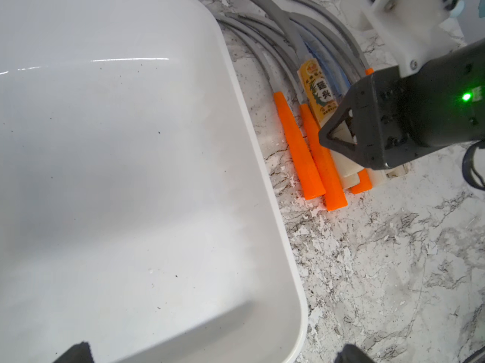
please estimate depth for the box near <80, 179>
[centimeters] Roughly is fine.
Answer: From the lens, the box is about 26 centimeters away.
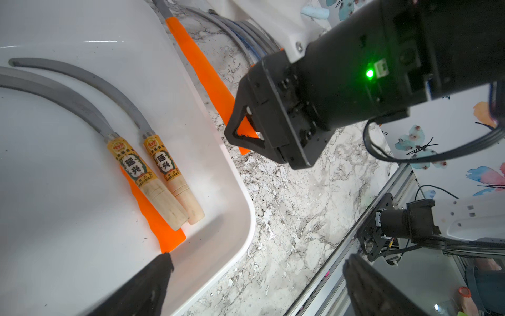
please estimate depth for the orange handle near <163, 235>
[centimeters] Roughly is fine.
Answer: From the lens, the orange handle near <163, 235> is about 23 centimeters away.
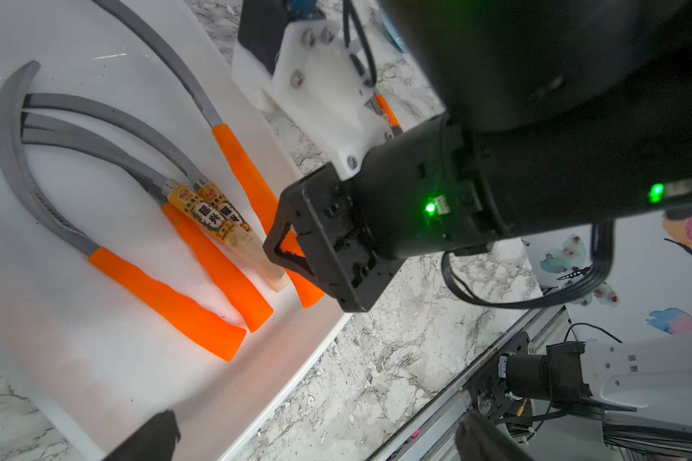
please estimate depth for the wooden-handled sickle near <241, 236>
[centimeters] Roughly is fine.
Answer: From the lens, the wooden-handled sickle near <241, 236> is about 28 centimeters away.
